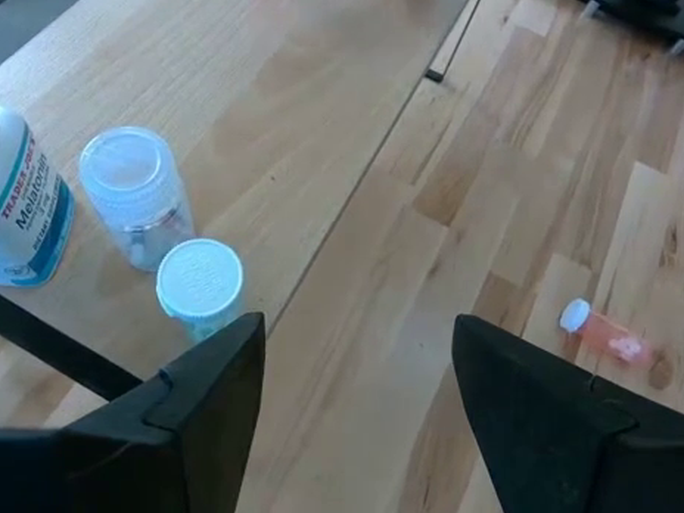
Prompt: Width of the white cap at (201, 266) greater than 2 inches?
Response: No

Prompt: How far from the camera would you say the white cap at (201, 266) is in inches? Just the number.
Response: 5.8

